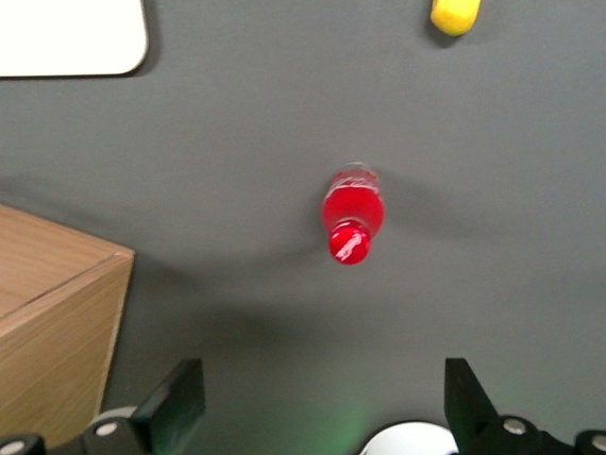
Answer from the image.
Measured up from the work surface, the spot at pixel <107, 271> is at 56 millimeters.
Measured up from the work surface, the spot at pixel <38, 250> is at 65 millimeters.
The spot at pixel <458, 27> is 36 millimeters above the work surface.
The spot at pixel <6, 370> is 176 millimeters above the work surface.
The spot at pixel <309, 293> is 0 millimeters above the work surface.
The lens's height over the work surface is 433 millimeters.
